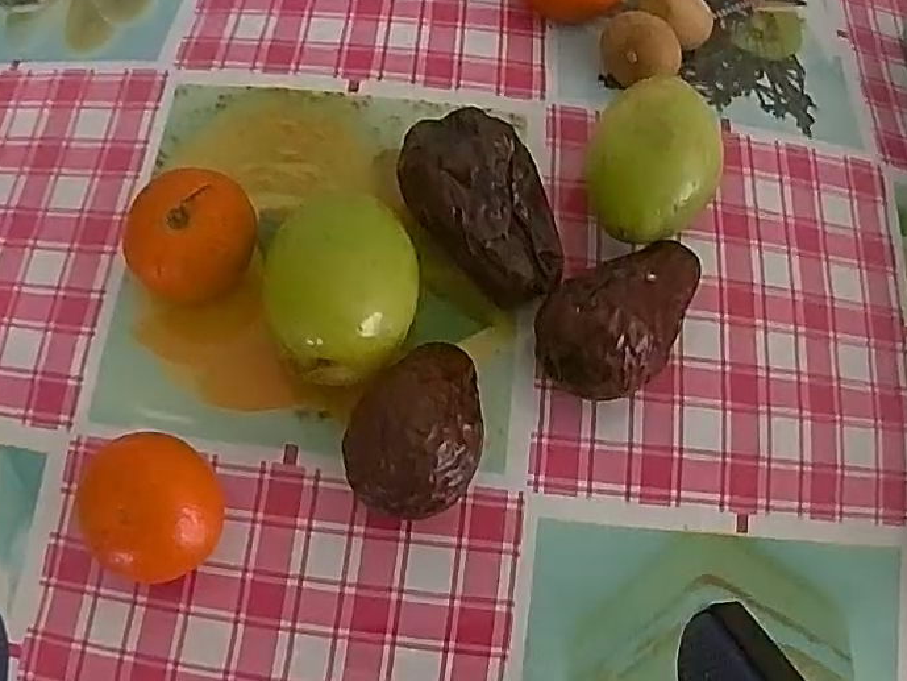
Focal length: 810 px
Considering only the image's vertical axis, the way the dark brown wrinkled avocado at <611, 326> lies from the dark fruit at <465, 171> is down.
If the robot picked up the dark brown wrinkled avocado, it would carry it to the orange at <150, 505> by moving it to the left in the frame.
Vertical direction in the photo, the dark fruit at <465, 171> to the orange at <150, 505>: down.
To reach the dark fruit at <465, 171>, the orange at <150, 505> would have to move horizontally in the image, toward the right.
